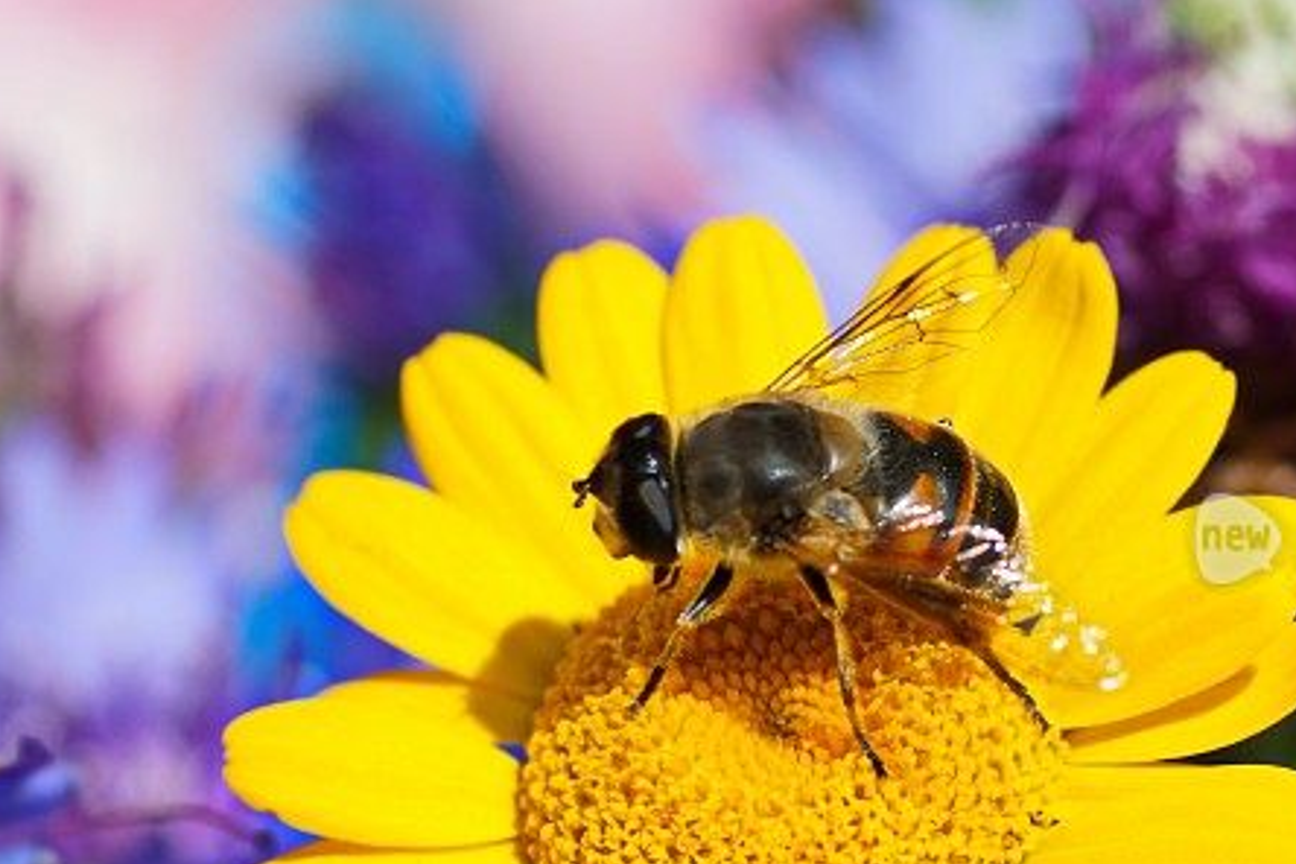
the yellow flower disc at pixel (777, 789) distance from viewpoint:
0.144 metres
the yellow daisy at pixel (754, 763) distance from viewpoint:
0.146 metres
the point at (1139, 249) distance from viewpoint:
0.164 metres
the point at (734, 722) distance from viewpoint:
0.147 metres
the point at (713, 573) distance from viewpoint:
0.152 metres
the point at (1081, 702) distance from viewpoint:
0.145 metres
